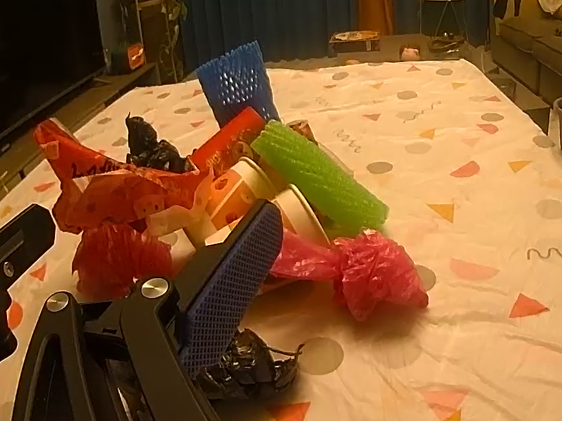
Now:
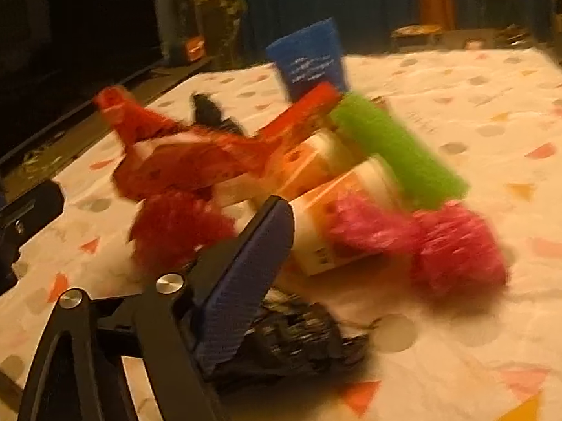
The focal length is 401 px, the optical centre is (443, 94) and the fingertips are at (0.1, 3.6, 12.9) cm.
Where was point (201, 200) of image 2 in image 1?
[136, 231]
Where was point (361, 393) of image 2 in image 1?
[293, 414]
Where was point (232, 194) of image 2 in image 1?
[165, 224]
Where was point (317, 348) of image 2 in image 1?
[247, 373]
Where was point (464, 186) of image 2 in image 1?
[383, 212]
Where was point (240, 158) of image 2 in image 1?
[169, 190]
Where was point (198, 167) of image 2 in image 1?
[130, 200]
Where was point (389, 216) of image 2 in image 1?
[310, 245]
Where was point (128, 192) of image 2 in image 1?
[68, 225]
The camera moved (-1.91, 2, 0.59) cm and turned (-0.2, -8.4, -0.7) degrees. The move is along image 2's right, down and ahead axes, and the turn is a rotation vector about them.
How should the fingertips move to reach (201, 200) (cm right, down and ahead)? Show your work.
In image 1: (136, 231)
Lens distortion: too large to triangulate
Depth by eye: about 23.2 cm
Right of the camera: about -16.6 cm
Down from the camera: about 7.3 cm
Offset = (right, down, depth) - fingertips = (-16.6, 7.3, 23.2) - (0.1, 3.6, 12.9) = (-16.7, 3.7, 10.3) cm
Would the fingertips close on that exact spot? no
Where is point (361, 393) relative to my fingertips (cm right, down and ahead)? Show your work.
In image 1: (293, 414)
Lens distortion: too large to triangulate
Depth by eye: about 16.8 cm
Right of the camera: about -4.4 cm
Down from the camera: about 16.1 cm
Offset = (right, down, depth) - fingertips = (-4.4, 16.1, 16.8) - (0.1, 3.6, 12.9) = (-4.5, 12.5, 3.9) cm
Would the fingertips close on that exact spot? no
